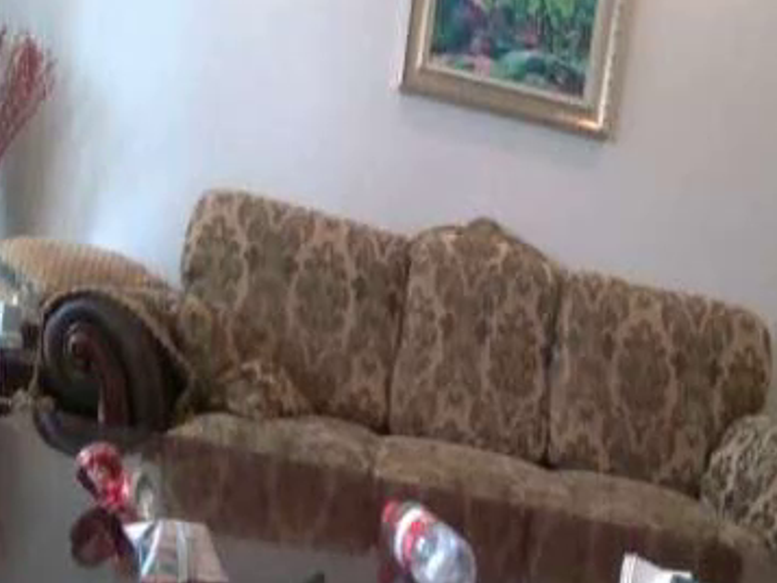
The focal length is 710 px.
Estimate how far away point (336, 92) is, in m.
2.64
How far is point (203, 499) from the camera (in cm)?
102.1
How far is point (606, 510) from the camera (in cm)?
185.8
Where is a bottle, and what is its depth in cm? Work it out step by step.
Pixel: (429, 549)
Edges: (407, 571), (449, 530)
Size in pixels = √((449 − 407)² + (571 − 530)²) = 59 px
True size ≈ 7.3 cm
Distance from the camera = focal length × true size ÷ size in pixels = 710 × 7.3 ÷ 59 = 87.8 cm
